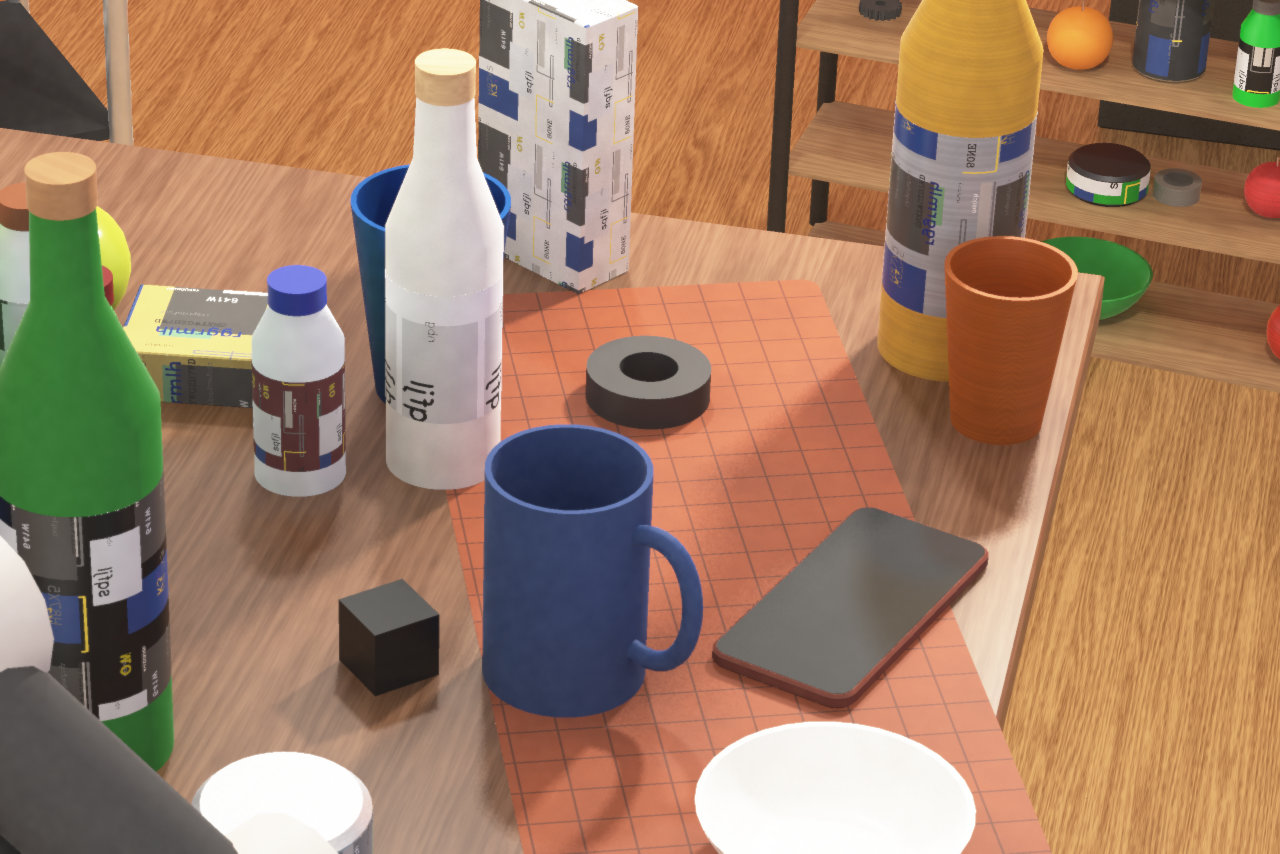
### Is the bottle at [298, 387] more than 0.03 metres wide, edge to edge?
Yes

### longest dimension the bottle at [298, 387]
0.12 metres

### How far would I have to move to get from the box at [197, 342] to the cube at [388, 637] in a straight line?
0.30 metres

